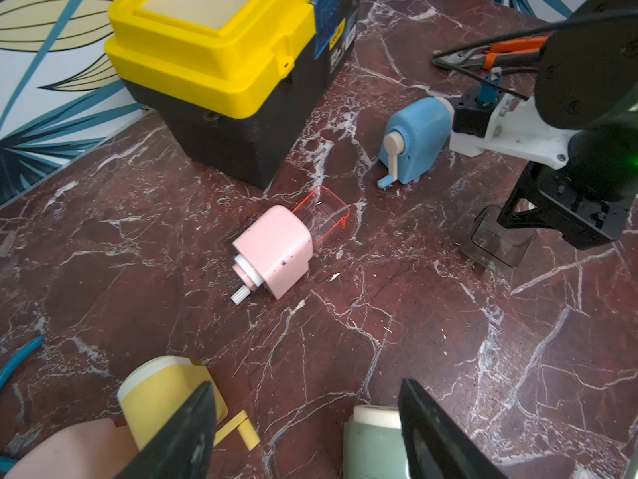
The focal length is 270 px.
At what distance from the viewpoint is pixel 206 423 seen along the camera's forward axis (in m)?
0.085

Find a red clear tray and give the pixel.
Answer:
(323, 211)

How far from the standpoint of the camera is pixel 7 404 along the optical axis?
0.865 feet

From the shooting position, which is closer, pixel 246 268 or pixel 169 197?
pixel 246 268

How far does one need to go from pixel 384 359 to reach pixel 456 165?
0.888 ft

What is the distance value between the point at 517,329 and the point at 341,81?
0.425 metres

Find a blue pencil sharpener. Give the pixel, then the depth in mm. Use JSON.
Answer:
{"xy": [413, 141], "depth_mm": 312}

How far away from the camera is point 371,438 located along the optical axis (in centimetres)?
18.9

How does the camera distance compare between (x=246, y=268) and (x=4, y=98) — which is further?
(x=4, y=98)

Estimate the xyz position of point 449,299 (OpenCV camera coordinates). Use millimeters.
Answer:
(147, 64, 311)

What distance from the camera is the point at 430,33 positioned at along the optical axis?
523 millimetres

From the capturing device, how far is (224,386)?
0.893 feet

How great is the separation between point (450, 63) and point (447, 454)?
0.551 m

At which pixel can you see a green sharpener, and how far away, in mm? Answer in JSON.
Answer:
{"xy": [371, 443], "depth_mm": 188}

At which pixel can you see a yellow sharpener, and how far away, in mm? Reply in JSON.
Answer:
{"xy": [169, 398], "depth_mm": 198}

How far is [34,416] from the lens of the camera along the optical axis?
260 mm

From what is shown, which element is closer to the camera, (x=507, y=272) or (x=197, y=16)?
(x=197, y=16)

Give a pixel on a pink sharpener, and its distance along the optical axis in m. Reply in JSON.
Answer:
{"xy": [277, 249], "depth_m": 0.251}

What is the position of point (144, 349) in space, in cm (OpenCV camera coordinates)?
(-19.2, 11.3, 28.7)

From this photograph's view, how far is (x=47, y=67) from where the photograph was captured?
34.3 centimetres

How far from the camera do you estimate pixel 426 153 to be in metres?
0.331

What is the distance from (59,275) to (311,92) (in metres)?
0.401
